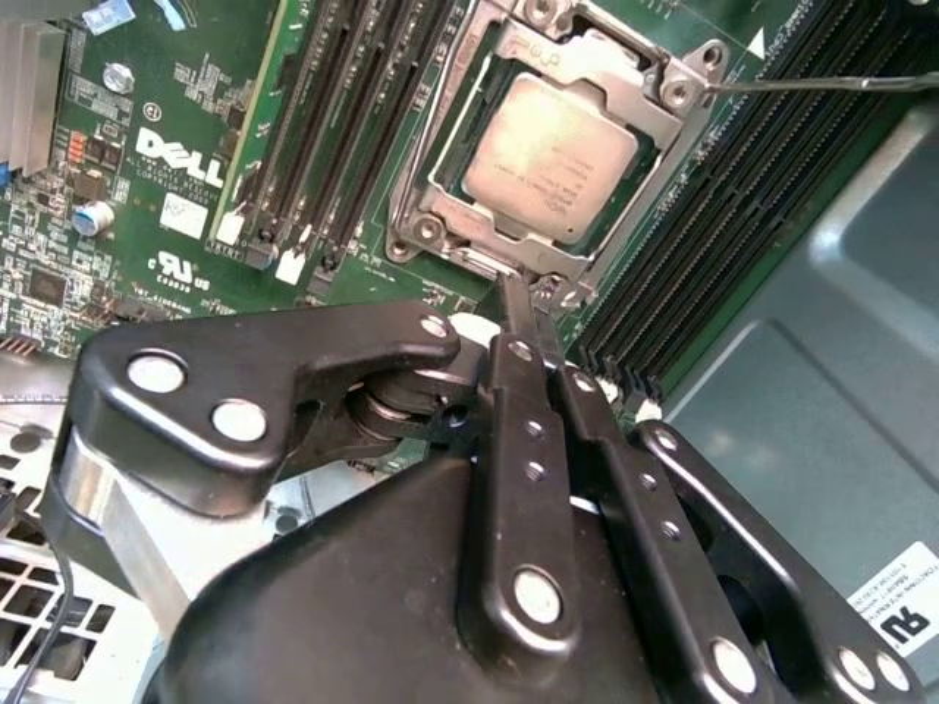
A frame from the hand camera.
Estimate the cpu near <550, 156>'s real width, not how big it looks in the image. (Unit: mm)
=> About 43mm.
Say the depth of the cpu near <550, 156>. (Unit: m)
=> 0.170m or so.
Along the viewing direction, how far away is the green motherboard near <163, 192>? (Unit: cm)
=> Somewhere near 18.1cm.
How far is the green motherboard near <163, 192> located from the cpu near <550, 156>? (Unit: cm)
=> Estimated: 12.1cm.
